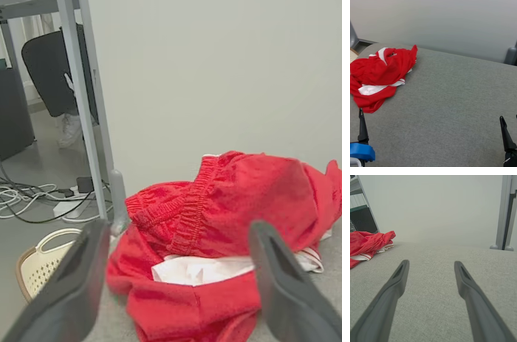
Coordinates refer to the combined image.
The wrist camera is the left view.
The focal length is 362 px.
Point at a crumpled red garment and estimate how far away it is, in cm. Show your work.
Position in the image: (228, 195)
Opposite edges: (133, 323), (299, 161)
Size in the image = sqrt((299 - 133)^2 + (323 - 161)^2) = 232 px
Physical size: about 17.6 cm
Depth = focal length * physical size / size in the image = 362 * 17.6 / 232 = 27.5 cm
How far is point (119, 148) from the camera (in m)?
0.971
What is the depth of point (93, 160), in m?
1.150
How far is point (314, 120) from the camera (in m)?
0.716
